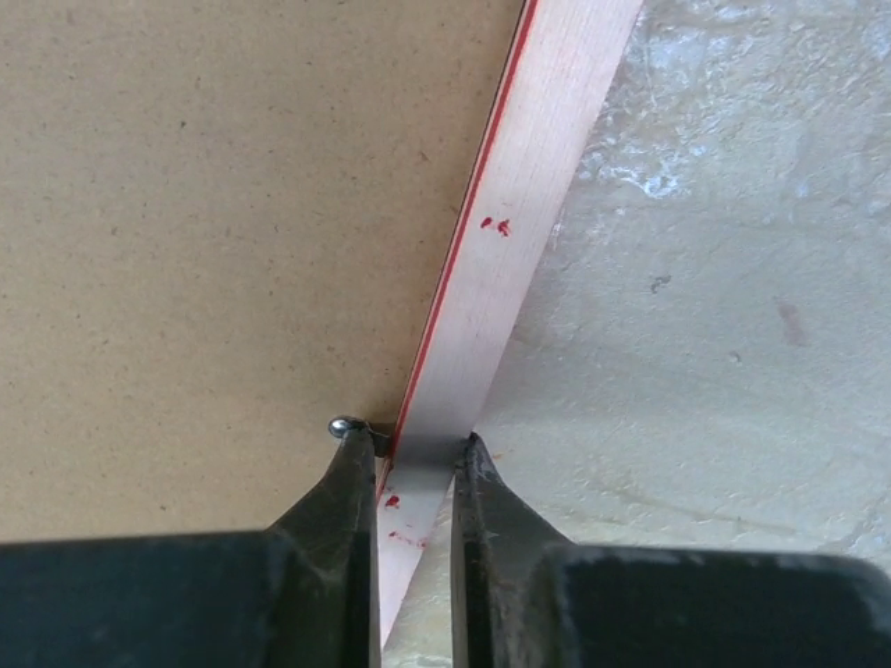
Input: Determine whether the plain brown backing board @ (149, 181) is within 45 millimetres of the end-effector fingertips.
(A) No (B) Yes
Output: A
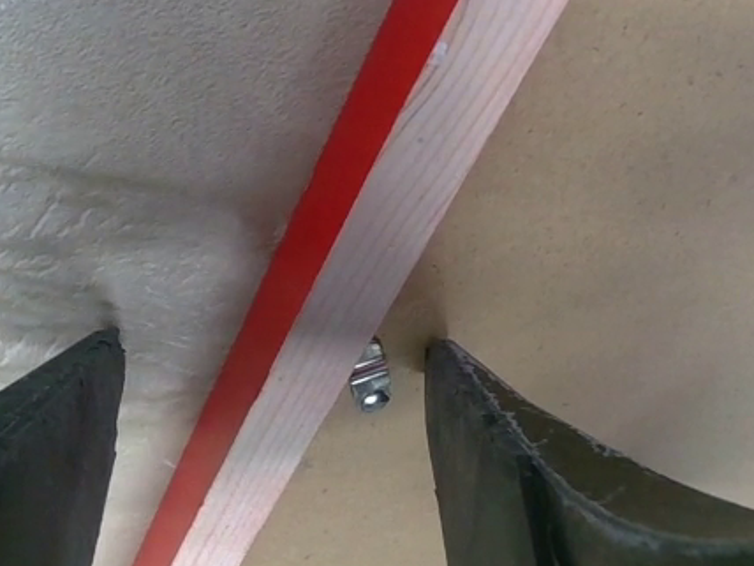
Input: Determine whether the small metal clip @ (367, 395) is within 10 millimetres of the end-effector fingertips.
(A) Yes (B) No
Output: B
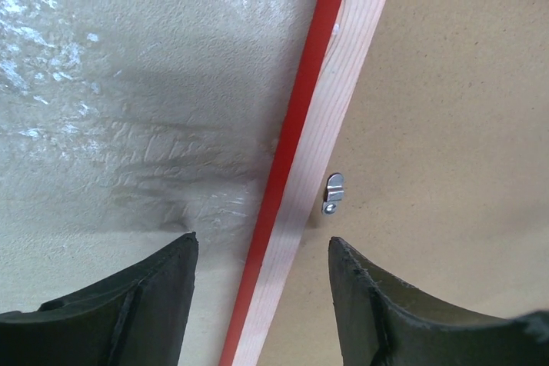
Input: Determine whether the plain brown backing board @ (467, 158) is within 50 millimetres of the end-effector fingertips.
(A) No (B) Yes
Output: A
